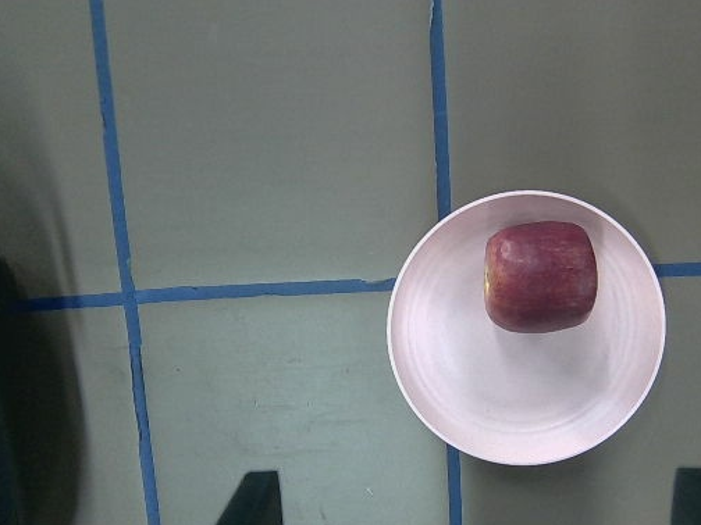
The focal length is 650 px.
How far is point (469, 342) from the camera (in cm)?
48.2
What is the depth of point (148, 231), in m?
0.478
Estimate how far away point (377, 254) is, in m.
0.479
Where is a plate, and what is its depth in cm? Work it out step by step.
Location: (529, 410)
Opposite edges: (387, 327), (665, 327)
Span in the image = 665 - 387 = 278 px
Physical span ≈ 19.6 cm
Depth = focal length * physical span / span in the image = 650 * 19.6 / 278 = 45.8 cm
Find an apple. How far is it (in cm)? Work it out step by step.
Location: (540, 277)
Opposite edges: (484, 277), (598, 277)
Span in the image = 598 - 484 = 114 px
Physical span ≈ 7.1 cm
Depth = focal length * physical span / span in the image = 650 * 7.1 / 114 = 40.5 cm
